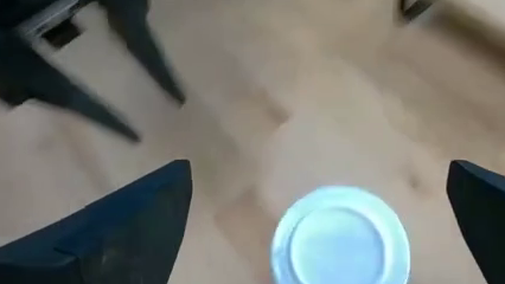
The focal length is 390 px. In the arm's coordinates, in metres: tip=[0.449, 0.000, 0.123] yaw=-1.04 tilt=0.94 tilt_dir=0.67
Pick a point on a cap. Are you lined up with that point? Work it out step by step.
Cap: at (340, 252)
Where the gripper would land if lowered vertically: (329, 206)
Offset right in the picture ≈ 0.003 m
Offset up in the picture ≈ -0.015 m
Picture right, in the arm's axes = (cos(yaw), sin(yaw)) = (cos(-1.04), sin(-1.04)) = (0.506, -0.862)
Picture up, in the arm's axes = (-sin(yaw), cos(yaw)) = (0.862, 0.506)
Move = offset right × picture right + offset up × picture up = 0.003 × (0.506, -0.862) + (-0.015) × (0.862, 0.506) = (-0.011, -0.010) m
Goal = tip + move = (0.449, 0.000) + (-0.011, -0.010) = (0.438, -0.010) m
Length of the move = √((-0.011)² + (-0.010)²) = 0.015 m
Lined up (within 0.02 m)? 0.015 < 0.02, so yes
